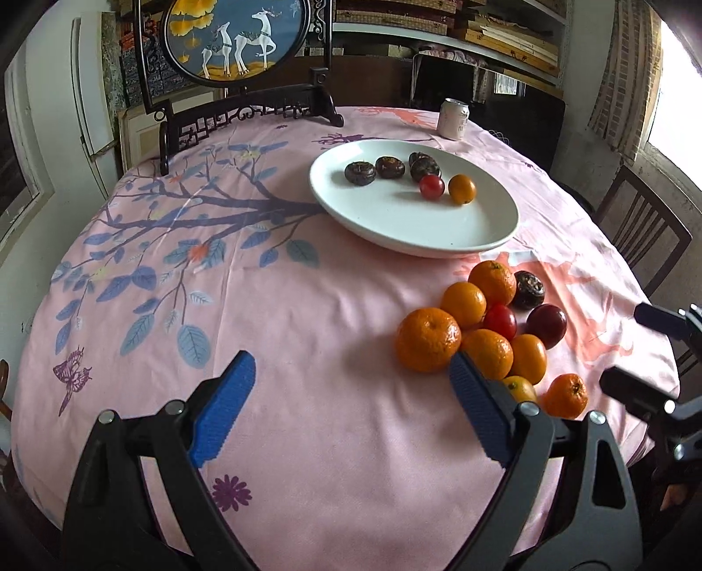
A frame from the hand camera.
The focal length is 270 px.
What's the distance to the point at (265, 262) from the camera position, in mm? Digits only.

239

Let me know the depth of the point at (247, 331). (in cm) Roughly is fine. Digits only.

19

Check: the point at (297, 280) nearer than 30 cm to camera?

Yep

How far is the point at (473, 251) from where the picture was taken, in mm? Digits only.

214

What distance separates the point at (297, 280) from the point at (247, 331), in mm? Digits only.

62

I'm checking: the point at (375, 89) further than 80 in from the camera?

Nope

